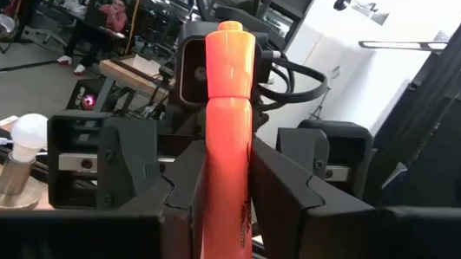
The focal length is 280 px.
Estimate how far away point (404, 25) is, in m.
3.604
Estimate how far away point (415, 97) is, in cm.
53.1
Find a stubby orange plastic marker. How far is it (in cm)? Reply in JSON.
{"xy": [229, 42], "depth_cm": 9.7}
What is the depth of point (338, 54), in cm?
413.5
